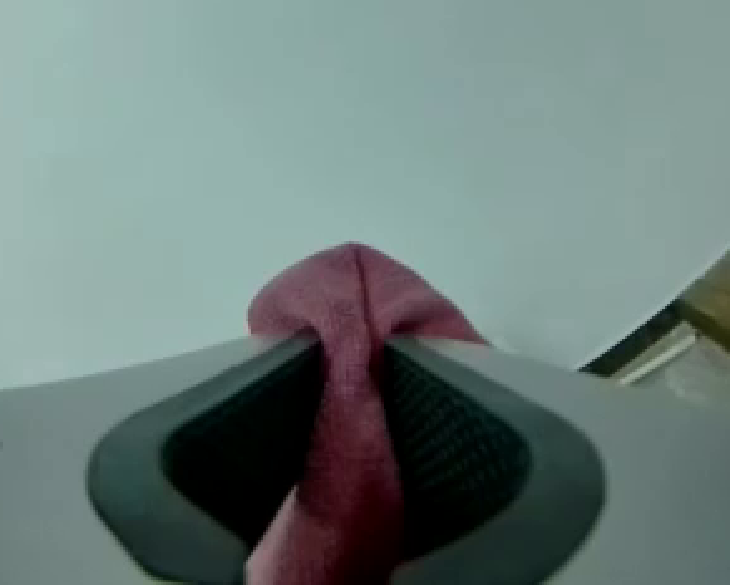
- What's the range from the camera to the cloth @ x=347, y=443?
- 0.117 meters
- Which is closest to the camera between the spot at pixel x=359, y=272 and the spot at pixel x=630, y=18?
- the spot at pixel x=359, y=272
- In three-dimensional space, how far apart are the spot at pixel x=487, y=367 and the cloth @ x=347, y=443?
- 0.048 meters
